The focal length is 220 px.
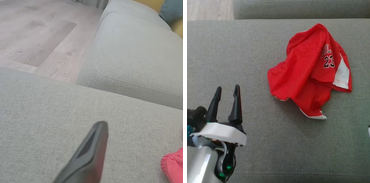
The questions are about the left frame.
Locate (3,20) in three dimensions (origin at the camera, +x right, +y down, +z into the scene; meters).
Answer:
(-0.653, -0.545, 1.917)

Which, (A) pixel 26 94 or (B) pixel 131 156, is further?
(A) pixel 26 94

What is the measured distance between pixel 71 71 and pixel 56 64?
0.364 ft

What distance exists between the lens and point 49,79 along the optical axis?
48.0cm

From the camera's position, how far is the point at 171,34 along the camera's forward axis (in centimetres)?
137.3

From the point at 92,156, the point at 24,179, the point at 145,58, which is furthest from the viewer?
the point at 145,58

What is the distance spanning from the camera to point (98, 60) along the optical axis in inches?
27.54

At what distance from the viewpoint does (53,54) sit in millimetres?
1537

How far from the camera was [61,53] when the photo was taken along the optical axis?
1.59 metres

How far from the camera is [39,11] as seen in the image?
244.3cm

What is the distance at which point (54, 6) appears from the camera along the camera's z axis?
287.4 centimetres

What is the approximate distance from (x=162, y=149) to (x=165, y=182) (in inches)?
2.54

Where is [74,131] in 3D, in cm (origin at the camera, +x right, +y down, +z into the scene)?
(-2.3, 5.6, 31.7)

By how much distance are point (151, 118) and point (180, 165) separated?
0.15 m

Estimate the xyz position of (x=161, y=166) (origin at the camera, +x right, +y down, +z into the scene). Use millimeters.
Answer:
(88, 96, 261)

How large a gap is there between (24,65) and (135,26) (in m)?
0.64

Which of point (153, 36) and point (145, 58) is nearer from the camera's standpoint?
point (145, 58)

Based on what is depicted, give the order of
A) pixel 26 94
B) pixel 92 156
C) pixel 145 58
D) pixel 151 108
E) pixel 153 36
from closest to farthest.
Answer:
pixel 92 156 → pixel 26 94 → pixel 151 108 → pixel 145 58 → pixel 153 36

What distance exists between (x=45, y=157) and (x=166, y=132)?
0.20 meters

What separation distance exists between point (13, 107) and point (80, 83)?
34.6 centimetres

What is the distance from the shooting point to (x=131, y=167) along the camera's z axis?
268mm

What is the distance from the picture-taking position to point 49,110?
0.36 metres

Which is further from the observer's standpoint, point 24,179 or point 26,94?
point 26,94
